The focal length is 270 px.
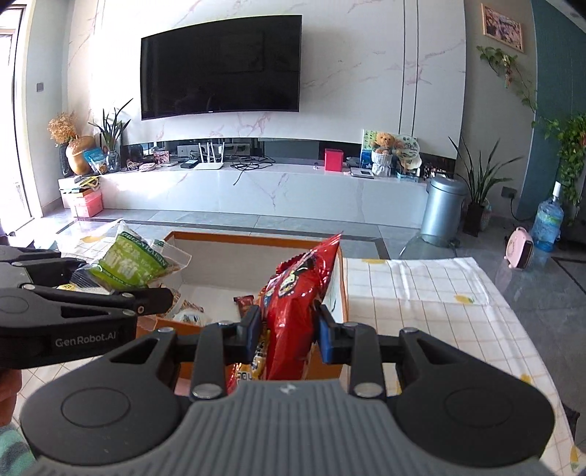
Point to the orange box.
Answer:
(256, 240)

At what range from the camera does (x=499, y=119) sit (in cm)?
145.6

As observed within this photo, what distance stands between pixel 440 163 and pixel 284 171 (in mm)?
1135

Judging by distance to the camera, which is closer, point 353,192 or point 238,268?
point 238,268

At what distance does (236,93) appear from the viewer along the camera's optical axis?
1.568 metres

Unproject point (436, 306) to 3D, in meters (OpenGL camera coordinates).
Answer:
(0.277, -0.113, -0.459)

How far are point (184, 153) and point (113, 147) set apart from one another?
643 millimetres

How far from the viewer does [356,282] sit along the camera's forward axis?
0.528m

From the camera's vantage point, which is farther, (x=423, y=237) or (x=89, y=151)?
(x=89, y=151)

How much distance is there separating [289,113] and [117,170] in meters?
1.429

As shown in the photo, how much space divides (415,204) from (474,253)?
1.678 feet

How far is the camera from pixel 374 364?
7.0cm

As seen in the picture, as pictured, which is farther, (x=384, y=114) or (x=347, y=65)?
(x=384, y=114)

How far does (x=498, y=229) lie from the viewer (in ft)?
5.887

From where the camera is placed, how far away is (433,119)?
1.568 metres

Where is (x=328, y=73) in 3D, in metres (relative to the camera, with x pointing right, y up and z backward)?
(0.247, 1.128, -1.523)

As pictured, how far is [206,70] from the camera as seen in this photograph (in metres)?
1.499

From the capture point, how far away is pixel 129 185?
179.4 cm
